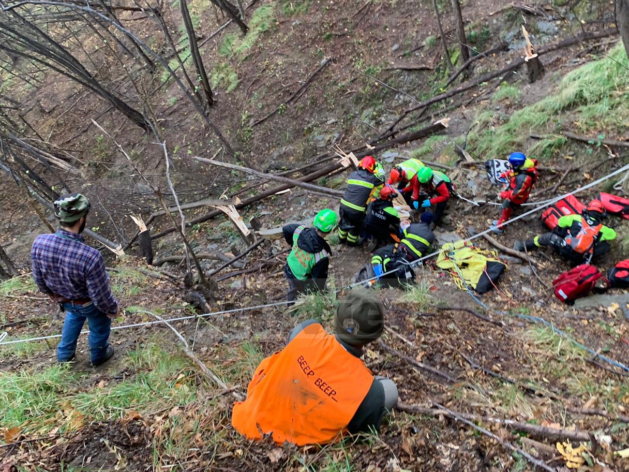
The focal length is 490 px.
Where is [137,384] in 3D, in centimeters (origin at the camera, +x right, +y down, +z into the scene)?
(-137, 114, 387)

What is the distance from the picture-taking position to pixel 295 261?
5971 millimetres

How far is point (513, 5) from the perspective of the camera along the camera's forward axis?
11.3 meters

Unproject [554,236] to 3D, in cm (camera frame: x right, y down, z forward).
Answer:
(325, 0, 659)

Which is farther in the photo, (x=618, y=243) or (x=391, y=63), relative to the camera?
(x=391, y=63)

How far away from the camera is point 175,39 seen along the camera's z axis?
737 inches

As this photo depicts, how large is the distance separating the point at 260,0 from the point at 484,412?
55.3 ft

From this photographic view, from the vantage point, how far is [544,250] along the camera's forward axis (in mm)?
6981

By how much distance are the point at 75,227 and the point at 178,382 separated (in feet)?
4.89

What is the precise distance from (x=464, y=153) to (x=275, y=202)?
13.6 ft

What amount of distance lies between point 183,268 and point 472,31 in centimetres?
886

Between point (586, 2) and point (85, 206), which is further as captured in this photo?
point (586, 2)

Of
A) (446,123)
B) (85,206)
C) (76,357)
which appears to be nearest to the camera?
(85,206)

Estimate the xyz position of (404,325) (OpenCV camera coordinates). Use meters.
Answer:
(0.90, 0.88, 4.88)

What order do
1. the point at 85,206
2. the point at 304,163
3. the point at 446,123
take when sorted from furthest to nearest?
the point at 304,163 → the point at 446,123 → the point at 85,206

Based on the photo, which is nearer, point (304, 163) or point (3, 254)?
point (3, 254)

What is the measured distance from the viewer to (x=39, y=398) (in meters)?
3.71

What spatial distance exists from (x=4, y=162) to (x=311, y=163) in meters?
5.82

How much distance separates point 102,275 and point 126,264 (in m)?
5.66

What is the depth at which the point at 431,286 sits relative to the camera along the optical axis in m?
6.36

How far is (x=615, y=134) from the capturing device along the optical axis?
7466mm

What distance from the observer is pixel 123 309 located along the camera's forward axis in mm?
6411

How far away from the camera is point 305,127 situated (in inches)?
513
